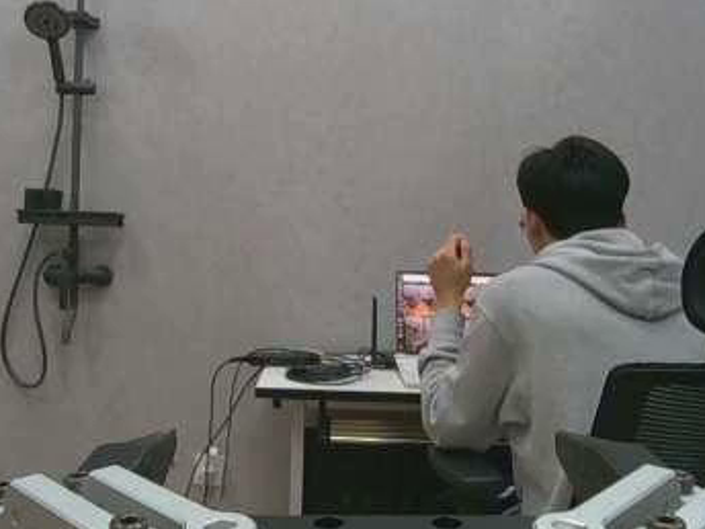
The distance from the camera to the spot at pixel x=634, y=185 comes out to 2.02 m.
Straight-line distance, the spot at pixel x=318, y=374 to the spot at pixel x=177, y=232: 0.62 m.
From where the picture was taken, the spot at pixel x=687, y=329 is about 1.10 m away.
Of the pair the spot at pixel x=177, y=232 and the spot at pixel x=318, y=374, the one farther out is the spot at pixel x=177, y=232.
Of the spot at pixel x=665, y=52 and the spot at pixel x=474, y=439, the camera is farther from the spot at pixel x=665, y=52.
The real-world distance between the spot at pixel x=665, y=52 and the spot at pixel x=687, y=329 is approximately 1.21 m.
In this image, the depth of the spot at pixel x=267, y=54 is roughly 1.95 m.
